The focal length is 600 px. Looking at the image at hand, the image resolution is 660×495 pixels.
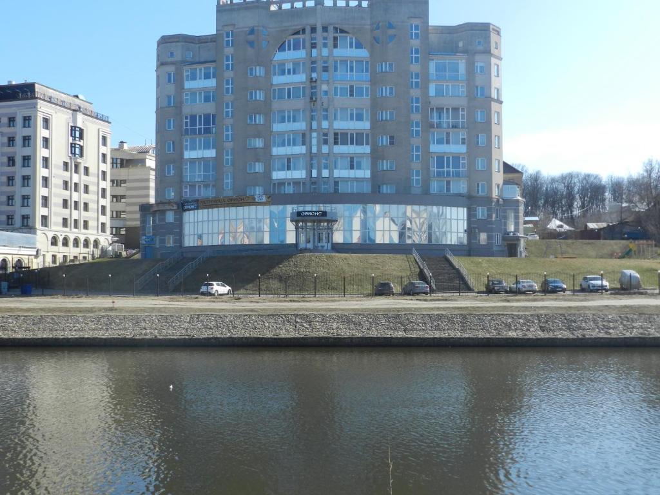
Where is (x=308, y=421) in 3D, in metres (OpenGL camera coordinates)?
(-0.83, -6.67, -23.06)

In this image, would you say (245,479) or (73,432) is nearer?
(245,479)

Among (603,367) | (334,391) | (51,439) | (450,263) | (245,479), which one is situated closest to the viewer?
(245,479)

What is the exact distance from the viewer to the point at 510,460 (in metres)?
19.3

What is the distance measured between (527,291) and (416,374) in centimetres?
3342

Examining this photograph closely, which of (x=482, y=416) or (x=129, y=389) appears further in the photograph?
(x=129, y=389)

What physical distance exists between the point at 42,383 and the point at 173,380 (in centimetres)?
625

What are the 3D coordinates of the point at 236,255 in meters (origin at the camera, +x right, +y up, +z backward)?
(-12.11, -1.05, -78.31)

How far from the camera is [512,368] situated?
3244 cm

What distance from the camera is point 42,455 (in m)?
19.7

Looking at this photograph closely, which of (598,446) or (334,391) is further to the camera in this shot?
(334,391)

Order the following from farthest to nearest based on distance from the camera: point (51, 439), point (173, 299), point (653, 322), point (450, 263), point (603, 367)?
point (450, 263), point (173, 299), point (653, 322), point (603, 367), point (51, 439)

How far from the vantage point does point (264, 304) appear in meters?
48.2

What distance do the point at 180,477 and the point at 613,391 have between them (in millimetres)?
19831

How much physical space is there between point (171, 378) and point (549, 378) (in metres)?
19.0

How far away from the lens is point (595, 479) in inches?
698

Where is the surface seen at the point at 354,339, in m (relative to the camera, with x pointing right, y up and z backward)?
(1.61, -5.97, -39.19)

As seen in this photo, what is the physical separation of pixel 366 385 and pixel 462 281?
40116 millimetres

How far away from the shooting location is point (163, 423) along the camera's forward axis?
2302cm

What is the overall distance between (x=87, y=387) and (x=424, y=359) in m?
18.3

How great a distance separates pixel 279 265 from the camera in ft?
229

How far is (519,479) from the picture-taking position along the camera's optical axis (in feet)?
58.6

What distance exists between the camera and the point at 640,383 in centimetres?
2894
